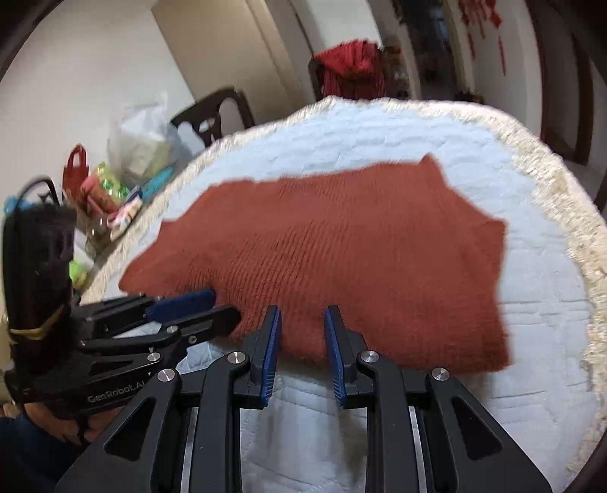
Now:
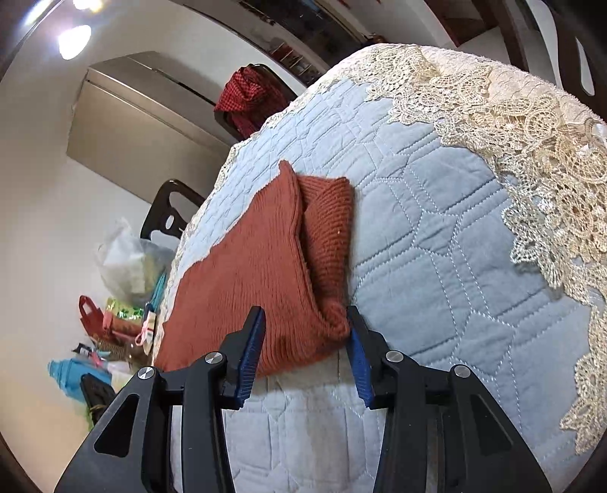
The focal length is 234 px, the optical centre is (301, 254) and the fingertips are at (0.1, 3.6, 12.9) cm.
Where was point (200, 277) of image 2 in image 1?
[249, 199]
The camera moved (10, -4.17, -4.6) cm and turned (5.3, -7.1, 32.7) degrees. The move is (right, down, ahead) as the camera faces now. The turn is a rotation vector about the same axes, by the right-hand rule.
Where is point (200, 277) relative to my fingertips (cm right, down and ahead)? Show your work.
Match in image 1: (249, 199)
Lens distortion: too large to triangulate
Depth by eye ≈ 29.5 cm
Right of the camera ≈ -13.7 cm
Down from the camera ≈ 3.0 cm
From the fingertips = (right, down, depth) − fingertips = (-13.7, 3.0, 29.5) − (0.1, 3.6, 12.9) = (-13.8, -0.6, 16.6) cm
Is that point where the fingertips would close? no
